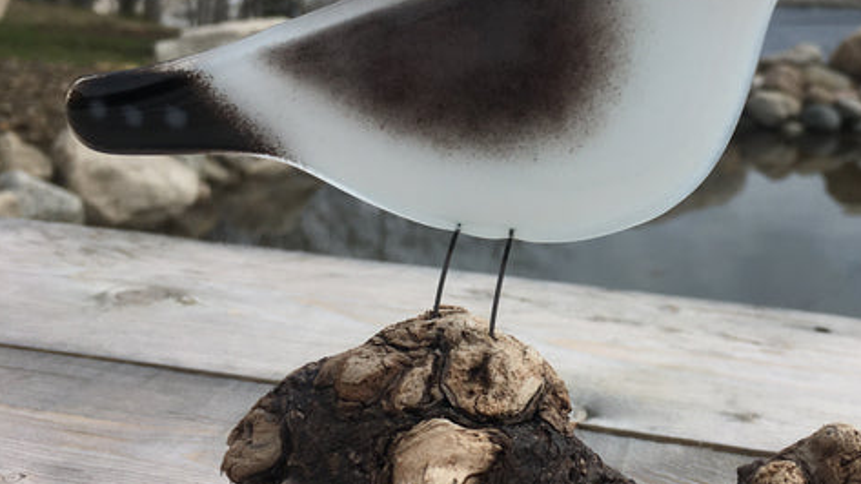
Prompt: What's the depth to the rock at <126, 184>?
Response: Estimated at 138.6 inches.

